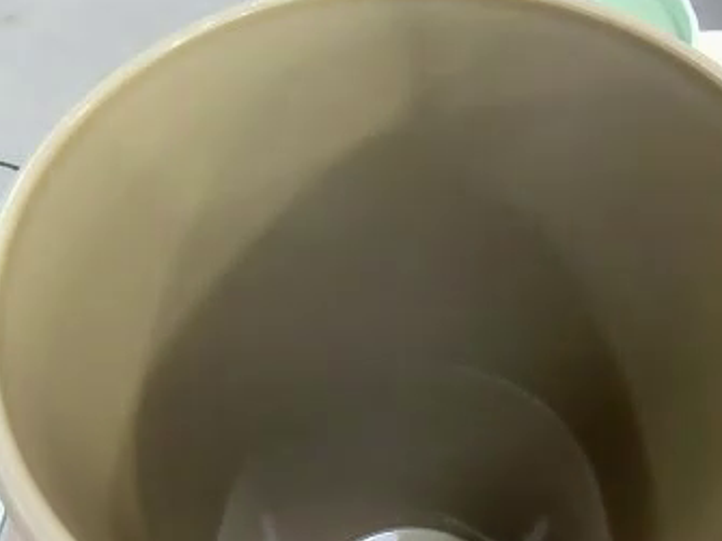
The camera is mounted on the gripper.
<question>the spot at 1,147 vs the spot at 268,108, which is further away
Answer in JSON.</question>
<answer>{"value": "spot at 1,147"}</answer>
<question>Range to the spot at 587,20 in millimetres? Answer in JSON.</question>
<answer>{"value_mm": 113}</answer>
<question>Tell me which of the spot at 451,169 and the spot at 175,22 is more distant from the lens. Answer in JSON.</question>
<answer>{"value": "spot at 175,22"}</answer>
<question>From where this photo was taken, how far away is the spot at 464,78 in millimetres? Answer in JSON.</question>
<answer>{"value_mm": 125}</answer>
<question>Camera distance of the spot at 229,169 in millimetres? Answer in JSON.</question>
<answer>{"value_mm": 127}</answer>
